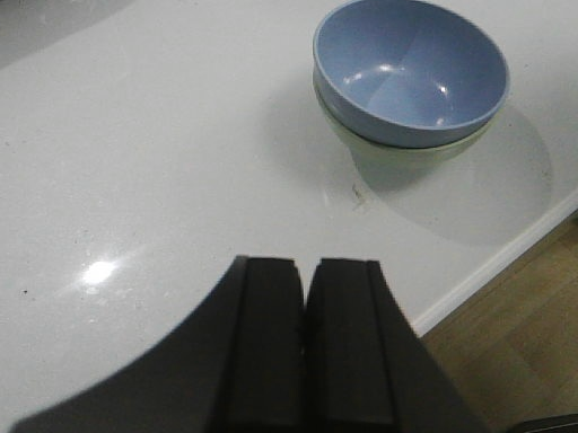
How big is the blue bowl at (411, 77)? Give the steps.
Physical size ~ 13.2 cm
Opposite edges: (314, 72), (507, 72)
Size in the image = 507 - 314 = 193 px
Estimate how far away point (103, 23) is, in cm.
51.3
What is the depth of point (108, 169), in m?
0.423
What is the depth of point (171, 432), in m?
0.064
